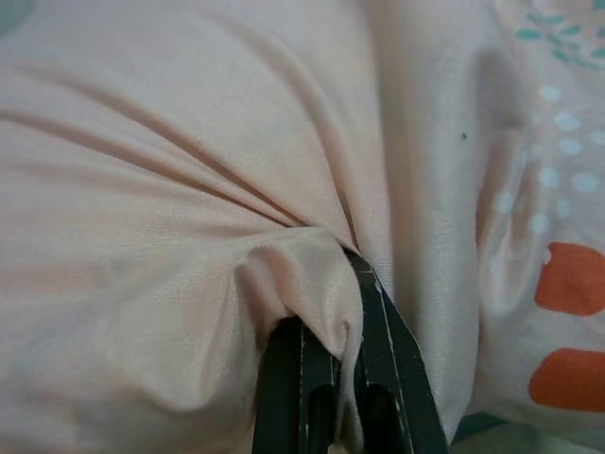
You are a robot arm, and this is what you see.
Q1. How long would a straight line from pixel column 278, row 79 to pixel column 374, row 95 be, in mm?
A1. Close to 28 millimetres.

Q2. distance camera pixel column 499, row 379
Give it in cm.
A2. Around 10.8 centimetres.

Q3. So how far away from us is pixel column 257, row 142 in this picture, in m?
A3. Approximately 0.104 metres.

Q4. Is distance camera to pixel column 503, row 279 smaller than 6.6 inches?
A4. yes

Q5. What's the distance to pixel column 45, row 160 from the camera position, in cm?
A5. That's 10.3 centimetres.

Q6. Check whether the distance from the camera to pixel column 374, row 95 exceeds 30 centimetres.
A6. no

